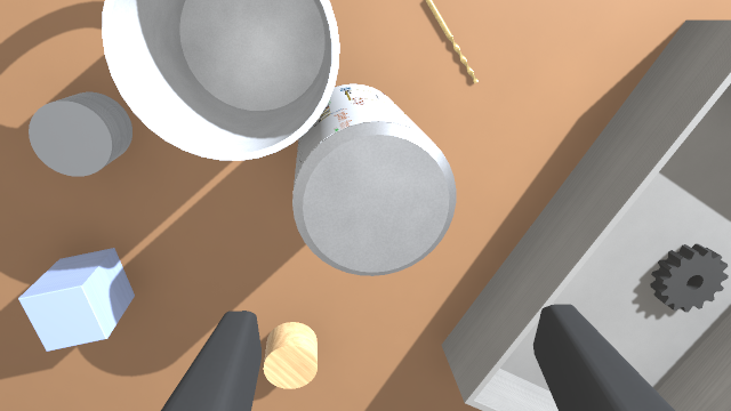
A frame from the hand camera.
Q1. From the camera's viewpoint, is the cylinder at (x=80, y=134) closer in than the bin at (x=629, y=251)?
A1. yes

Q2. How far does point (x=366, y=273) lie from the point of view of this shot?
A2. 0.198 m from the camera.

Q3. Quick check: how far is the can at (x=370, y=186) from the mug at (x=224, y=70)?
A3. It comes to 0.142 m.

Q4. Next, the distance between the block at (x=78, y=299) and point (x=593, y=75).
A4. Around 0.337 m, point to point.

Q5. From the camera's point of view, is the mug at (x=224, y=70) or the gear at (x=689, y=277) farther away?
A5. The more distant is the gear.

Q6. The gear at (x=689, y=277) to the cylinder at (x=80, y=134), how far?
A6. Somewhere around 0.411 m.

